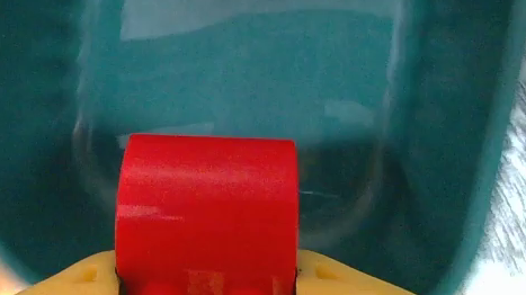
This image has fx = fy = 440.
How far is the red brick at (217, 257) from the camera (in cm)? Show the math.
Real size ≈ 3.1 cm
Edge pixels: (116, 257), (296, 257)
Size in pixels = 296 − 116 = 180 px
Depth = focal length × real size / size in pixels = 440 × 3.1 / 180 = 7.6 cm
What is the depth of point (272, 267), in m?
0.073
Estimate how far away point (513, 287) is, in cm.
18.1
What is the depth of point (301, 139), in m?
0.186
